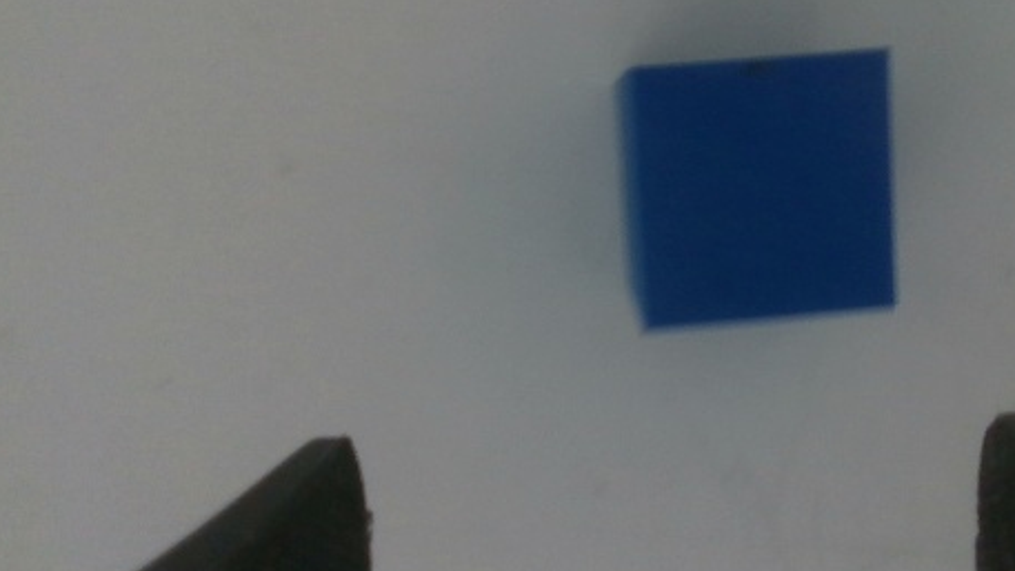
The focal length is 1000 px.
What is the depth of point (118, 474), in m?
0.236
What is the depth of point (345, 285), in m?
0.237
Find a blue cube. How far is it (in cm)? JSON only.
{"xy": [758, 185], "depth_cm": 19.2}
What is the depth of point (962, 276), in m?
0.249
